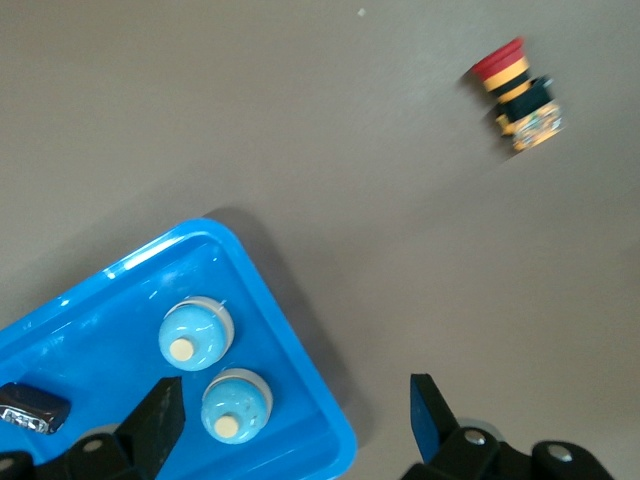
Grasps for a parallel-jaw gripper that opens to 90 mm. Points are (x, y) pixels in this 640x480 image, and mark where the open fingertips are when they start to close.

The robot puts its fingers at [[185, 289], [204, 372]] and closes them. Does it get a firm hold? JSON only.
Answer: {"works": true}

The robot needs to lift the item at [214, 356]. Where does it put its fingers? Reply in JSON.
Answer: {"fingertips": [[163, 299], [234, 361]]}

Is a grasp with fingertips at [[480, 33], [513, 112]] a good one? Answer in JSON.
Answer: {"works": false, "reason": "finger_hits_object"}

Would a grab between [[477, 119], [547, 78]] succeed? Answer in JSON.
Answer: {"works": true}

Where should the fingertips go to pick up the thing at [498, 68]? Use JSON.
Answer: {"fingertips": [[483, 51], [539, 146]]}

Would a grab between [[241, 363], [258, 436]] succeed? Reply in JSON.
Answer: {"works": true}

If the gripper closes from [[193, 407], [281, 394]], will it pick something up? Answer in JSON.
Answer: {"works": true}

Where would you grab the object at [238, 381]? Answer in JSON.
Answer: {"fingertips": [[196, 382], [279, 420]]}

